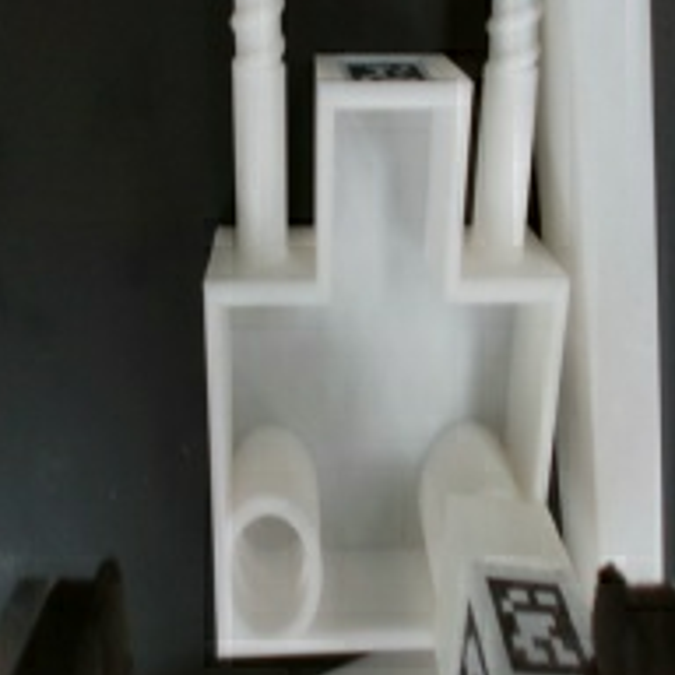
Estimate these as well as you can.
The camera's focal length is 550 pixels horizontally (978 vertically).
The depth of the spot at pixel (406, 261) is 18.2 cm.
From where the picture was taken, the spot at pixel (272, 240) is about 15.7 cm away.
The spot at pixel (511, 497) is at a depth of 16.9 cm.
